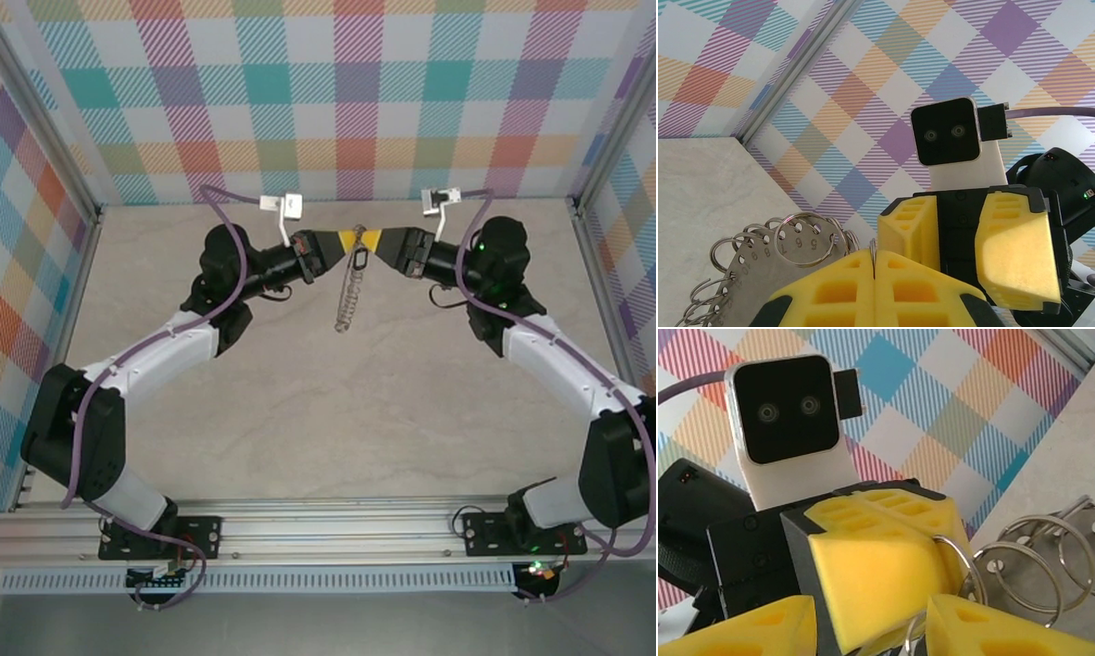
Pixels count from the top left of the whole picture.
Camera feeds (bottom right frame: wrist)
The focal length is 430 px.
depth at the surface at column 868, row 383 (mm)	730
Euclidean distance the surface at column 868, row 383 to the surface at column 935, row 351 (mm)	136
the surface at column 1065, row 382 z-depth (mm)	812
depth to the surface at column 884, row 645 (mm)	115
camera distance the surface at column 935, row 351 minus the surface at column 986, row 650 (mm)	673
the surface at column 989, row 478 distance from viewpoint (mm)	815
the surface at column 843, row 465 distance to camera (mm)	189
